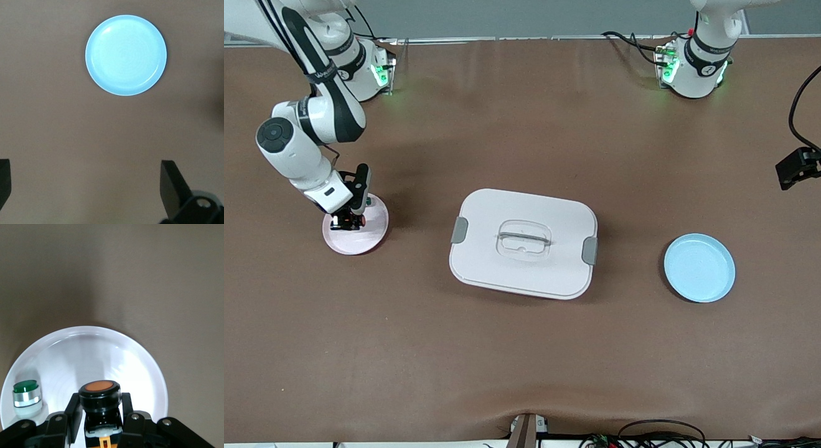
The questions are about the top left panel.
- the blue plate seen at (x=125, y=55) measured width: 7 inches
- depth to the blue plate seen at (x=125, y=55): 24 inches
